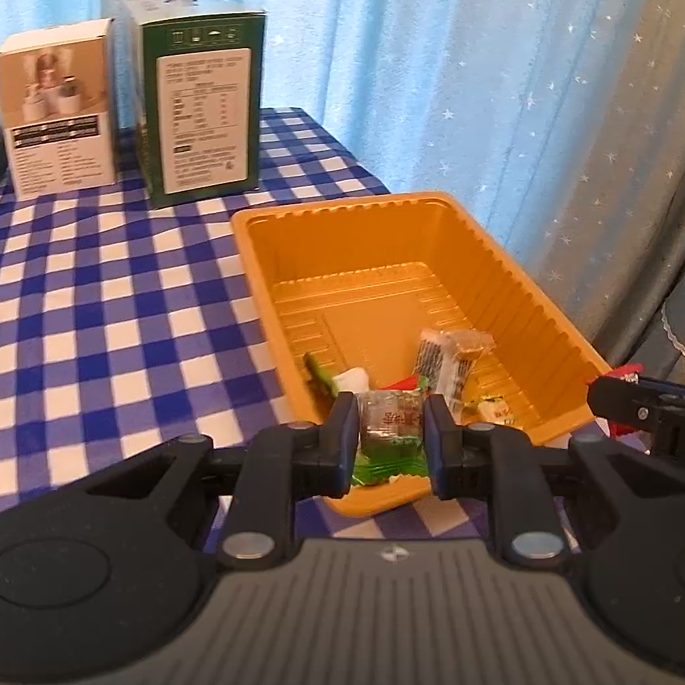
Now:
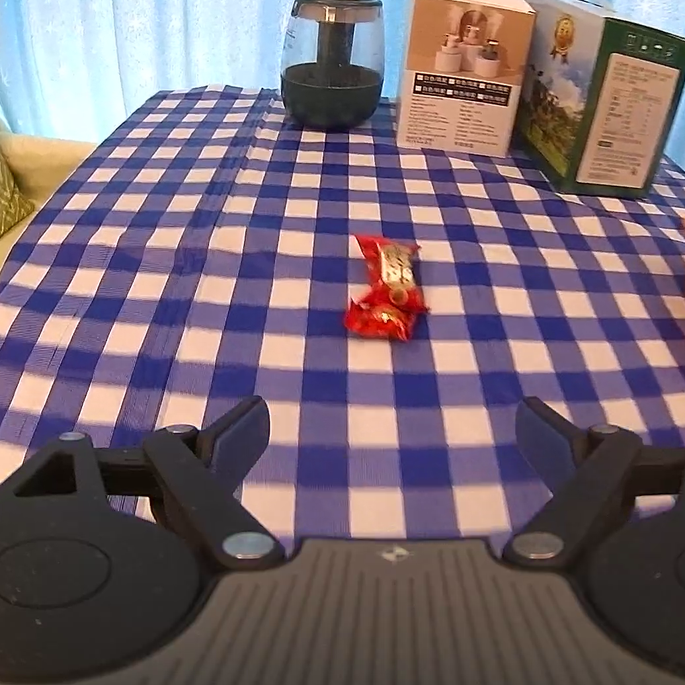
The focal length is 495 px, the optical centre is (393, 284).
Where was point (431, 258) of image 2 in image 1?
[1, 319]
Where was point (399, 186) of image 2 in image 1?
[1, 247]
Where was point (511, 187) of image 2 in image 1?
[100, 218]
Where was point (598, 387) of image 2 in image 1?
[121, 421]
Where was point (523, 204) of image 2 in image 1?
[106, 234]
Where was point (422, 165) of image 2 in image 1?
[29, 217]
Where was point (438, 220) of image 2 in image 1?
[19, 276]
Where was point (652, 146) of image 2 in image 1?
[243, 134]
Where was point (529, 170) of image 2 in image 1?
[135, 190]
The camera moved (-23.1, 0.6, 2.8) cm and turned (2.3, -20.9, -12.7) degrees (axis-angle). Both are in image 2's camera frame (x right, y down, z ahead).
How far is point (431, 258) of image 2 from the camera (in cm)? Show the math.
Match in image 1: (1, 319)
Lens distortion: too large to triangulate
Depth by eye ≈ 39.8 cm
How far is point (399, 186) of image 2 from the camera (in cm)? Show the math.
Match in image 1: (1, 247)
Lens distortion: too large to triangulate
Depth by eye ≈ 48.5 cm
